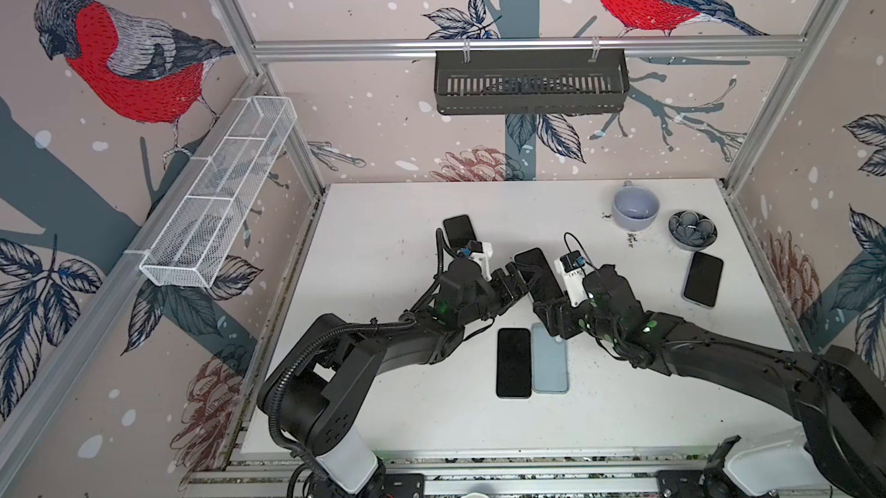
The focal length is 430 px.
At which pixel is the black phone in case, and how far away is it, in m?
(514, 368), 0.886 m
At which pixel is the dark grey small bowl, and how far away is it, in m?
(688, 229), 1.114 m
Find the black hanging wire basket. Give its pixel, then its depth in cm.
(483, 82), 110.4 cm
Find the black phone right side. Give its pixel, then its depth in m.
(705, 271), 1.075 m
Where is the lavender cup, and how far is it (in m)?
(635, 208), 1.153 m
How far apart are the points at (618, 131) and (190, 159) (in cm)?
96.9
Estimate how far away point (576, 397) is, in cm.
86.5
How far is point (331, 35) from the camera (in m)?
0.964
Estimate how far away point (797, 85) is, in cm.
101.7
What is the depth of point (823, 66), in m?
0.950
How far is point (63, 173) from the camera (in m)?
0.582
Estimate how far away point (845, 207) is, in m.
0.839
